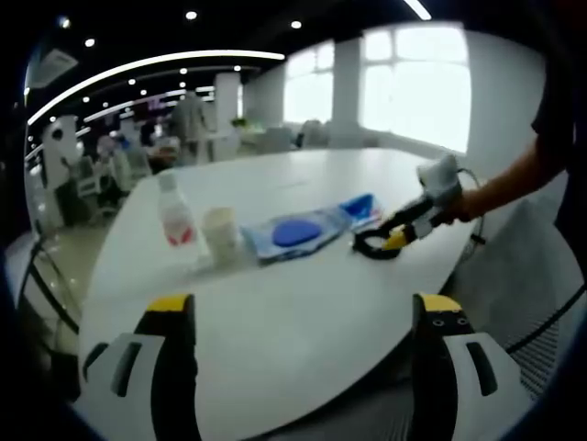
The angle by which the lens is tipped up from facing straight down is 60 deg.
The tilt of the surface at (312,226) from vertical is 87 deg.
